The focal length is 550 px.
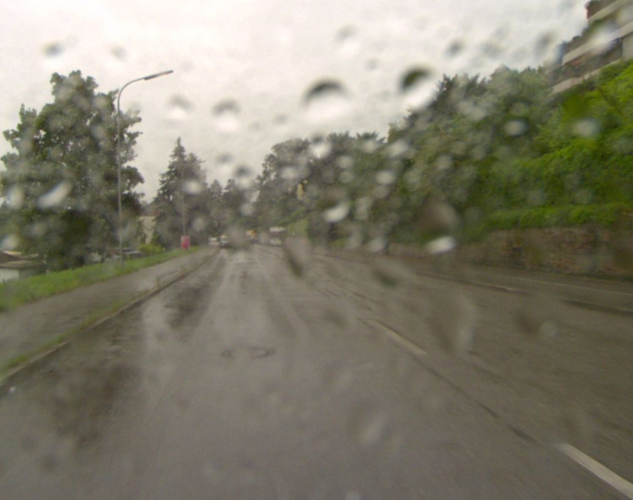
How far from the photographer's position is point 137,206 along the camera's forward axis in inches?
1365

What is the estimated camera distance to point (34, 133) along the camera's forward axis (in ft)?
104

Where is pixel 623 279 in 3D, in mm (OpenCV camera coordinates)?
(7527, 733, 15046)

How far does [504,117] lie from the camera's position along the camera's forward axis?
2475 centimetres

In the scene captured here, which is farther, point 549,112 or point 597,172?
point 549,112

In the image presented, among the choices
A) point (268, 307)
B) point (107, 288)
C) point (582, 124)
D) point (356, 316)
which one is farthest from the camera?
point (582, 124)

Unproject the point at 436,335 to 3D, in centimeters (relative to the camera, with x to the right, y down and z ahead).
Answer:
(180, 134, 905)

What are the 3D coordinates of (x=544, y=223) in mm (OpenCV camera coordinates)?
(7122, -884, 18879)

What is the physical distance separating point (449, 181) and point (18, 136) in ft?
83.1

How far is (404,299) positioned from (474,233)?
11.3 meters

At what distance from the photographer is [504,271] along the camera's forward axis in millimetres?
20816

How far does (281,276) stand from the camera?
2228cm

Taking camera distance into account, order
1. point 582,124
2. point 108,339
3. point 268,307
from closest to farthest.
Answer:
point 108,339 → point 268,307 → point 582,124

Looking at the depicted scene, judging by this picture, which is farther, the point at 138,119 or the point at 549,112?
the point at 138,119

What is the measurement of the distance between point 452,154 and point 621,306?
15.3m

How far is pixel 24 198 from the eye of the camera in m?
31.1

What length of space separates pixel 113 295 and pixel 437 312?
8.77m

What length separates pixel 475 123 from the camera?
26.5 meters

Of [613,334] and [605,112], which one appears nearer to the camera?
[613,334]

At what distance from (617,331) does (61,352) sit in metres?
8.54

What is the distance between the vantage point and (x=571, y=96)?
1096 inches

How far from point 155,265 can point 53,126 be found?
10.7 meters

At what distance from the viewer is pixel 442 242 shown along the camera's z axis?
27542mm
